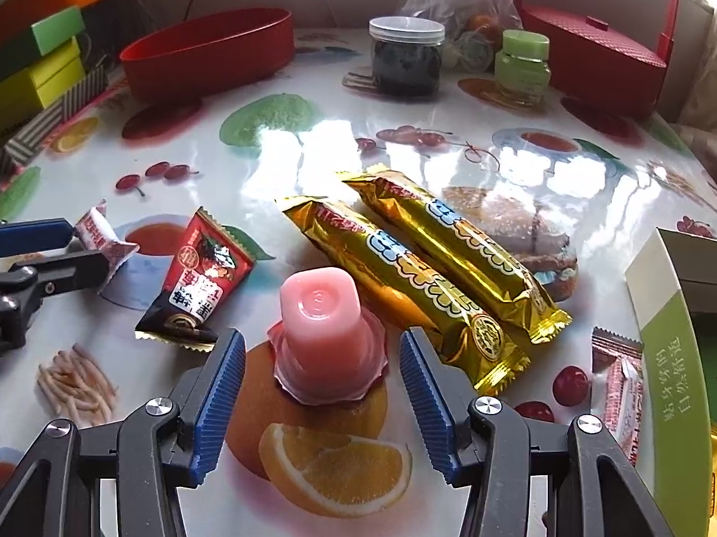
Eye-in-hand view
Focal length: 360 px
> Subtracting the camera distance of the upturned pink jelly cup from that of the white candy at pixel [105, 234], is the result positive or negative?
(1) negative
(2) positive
2
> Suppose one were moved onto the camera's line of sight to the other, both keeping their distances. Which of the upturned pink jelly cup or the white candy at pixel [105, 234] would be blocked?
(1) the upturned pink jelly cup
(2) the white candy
2
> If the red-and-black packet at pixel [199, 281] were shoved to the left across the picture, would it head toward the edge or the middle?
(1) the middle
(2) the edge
2
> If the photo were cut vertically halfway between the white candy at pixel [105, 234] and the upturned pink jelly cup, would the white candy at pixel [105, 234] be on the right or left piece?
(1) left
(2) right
1
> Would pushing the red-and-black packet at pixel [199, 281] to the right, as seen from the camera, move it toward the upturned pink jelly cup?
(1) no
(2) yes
2
